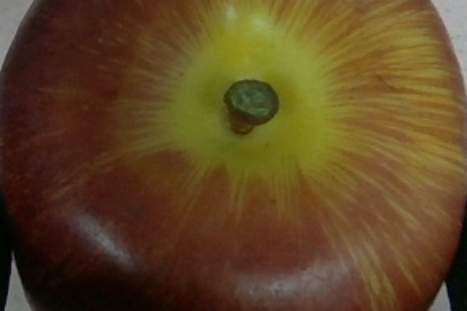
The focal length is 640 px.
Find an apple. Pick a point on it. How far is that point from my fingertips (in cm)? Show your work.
Where the fingertips would meet: pixel (222, 188), depth: about 10.2 cm
Apple: pixel (231, 127), depth: about 8.2 cm
Forward = object depth - fingertip depth = 8.2 - 10.2 = -2.0 cm
Right of the fingertips: about -0.1 cm
Down from the fingertips: about -1.1 cm
Distance = sqrt(forward^2 + right^2 + down^2) = sqrt((-2.0)^2 + (-0.1)^2 + (-1.1)^2) = 2.3 cm
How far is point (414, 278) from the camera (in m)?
0.080
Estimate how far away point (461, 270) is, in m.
0.090
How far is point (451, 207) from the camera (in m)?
0.083
